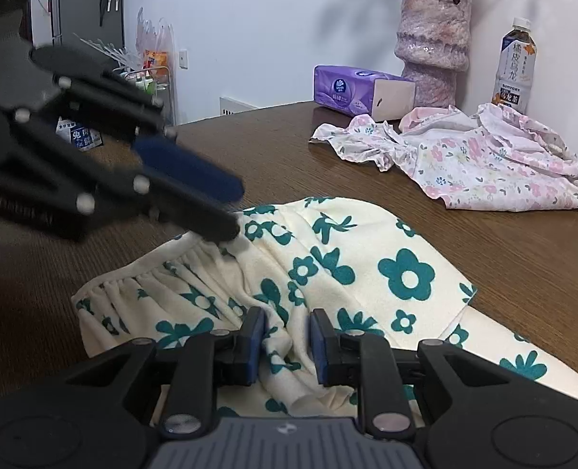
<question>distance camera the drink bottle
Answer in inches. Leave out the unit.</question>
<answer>16.5</answer>
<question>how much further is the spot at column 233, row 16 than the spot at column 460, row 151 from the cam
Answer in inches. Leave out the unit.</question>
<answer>29.3</answer>
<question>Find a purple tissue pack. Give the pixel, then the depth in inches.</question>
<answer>column 361, row 92, 18.7 inches</answer>
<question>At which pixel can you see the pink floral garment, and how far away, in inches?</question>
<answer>column 481, row 158, 13.6 inches</answer>
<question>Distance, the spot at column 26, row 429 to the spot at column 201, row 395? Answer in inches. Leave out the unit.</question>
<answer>1.4</answer>
